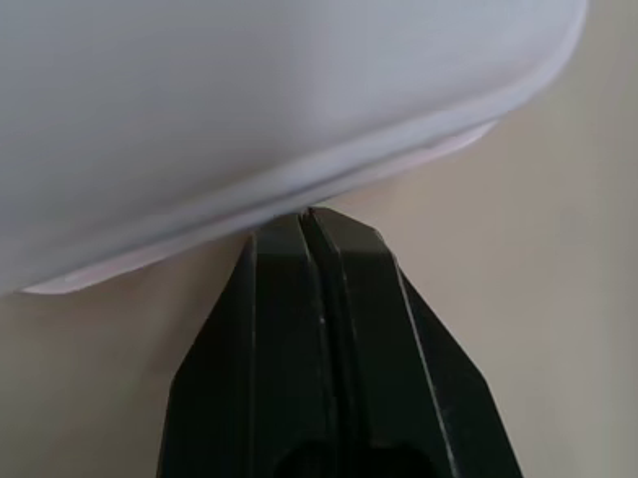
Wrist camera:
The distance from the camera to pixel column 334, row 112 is 8 centimetres.
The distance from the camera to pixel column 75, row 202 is 7 centimetres.
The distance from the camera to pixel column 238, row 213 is 8 centimetres.
